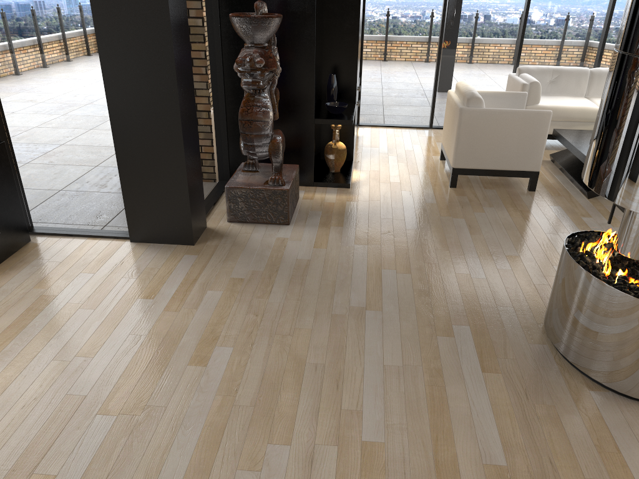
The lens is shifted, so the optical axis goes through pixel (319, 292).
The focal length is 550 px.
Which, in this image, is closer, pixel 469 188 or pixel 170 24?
pixel 170 24

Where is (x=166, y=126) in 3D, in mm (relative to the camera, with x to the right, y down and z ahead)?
(-1014, -1104, 3662)

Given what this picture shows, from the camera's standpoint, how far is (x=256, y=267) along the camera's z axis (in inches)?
150

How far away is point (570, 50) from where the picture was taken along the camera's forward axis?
6.86 metres

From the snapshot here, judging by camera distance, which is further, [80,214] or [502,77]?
[502,77]

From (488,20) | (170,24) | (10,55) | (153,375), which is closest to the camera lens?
(153,375)

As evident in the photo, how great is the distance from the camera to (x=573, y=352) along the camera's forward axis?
2819mm

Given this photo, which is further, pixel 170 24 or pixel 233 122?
pixel 233 122

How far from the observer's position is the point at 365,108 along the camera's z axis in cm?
742

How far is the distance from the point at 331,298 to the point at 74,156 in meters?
2.14

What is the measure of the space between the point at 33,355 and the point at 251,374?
116 cm

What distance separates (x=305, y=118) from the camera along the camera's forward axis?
196 inches

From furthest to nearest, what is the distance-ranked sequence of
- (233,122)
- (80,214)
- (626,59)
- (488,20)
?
(488,20) > (233,122) > (80,214) > (626,59)

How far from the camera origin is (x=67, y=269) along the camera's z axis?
12.2 feet

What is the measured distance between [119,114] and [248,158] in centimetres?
130

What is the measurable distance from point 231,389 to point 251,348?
35 centimetres

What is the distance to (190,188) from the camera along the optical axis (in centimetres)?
390

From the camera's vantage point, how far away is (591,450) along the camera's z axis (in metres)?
2.36

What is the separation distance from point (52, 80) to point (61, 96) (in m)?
0.11

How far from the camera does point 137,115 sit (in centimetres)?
364

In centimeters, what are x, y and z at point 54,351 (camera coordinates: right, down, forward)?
(-140, 31, 291)

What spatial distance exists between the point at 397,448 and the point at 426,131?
5.75 meters

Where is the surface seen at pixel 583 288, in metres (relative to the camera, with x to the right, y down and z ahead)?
(1.29, -0.02, 2.70)
